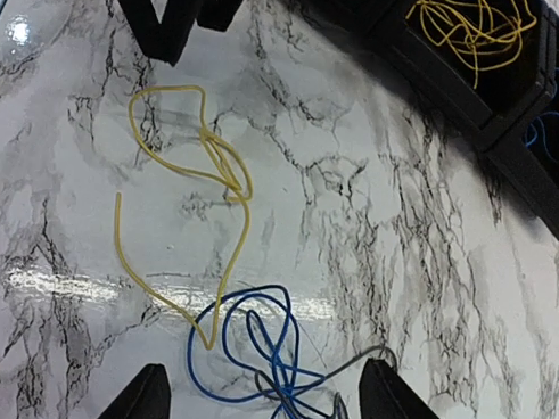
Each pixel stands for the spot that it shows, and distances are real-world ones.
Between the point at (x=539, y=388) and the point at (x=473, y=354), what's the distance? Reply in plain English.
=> From the point at (x=539, y=388) to the point at (x=473, y=354) it is 4.3 inches.
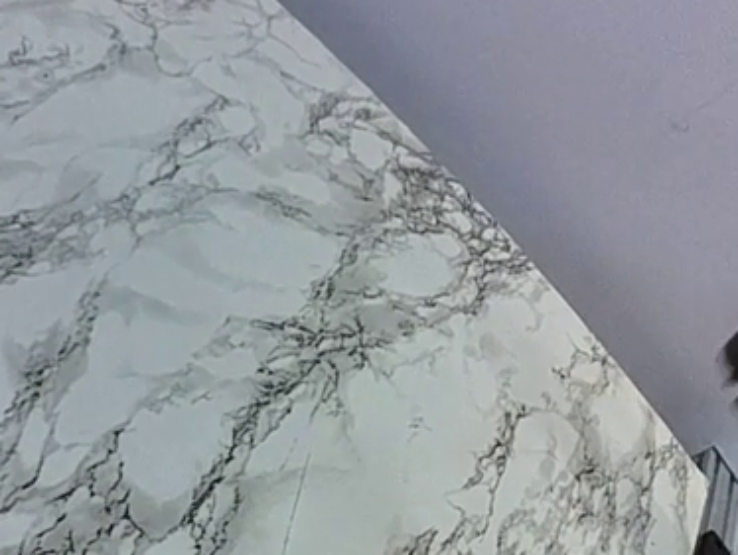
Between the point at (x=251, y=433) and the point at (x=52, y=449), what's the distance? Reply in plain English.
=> From the point at (x=251, y=433) to the point at (x=52, y=449) it is 4.0 inches.
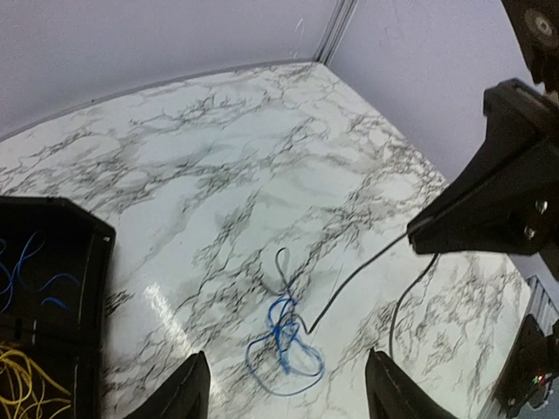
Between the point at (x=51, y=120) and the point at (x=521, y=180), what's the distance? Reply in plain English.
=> From the point at (x=51, y=120) to the point at (x=521, y=180) it is 21.3 inches.
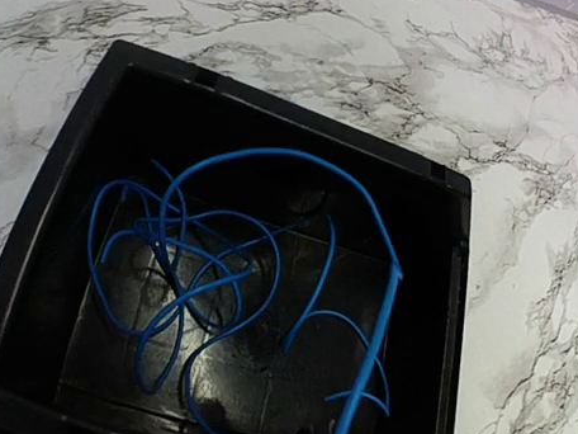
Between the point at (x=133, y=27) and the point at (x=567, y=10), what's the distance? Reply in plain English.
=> From the point at (x=133, y=27) to the point at (x=567, y=10) it is 24.6 inches.
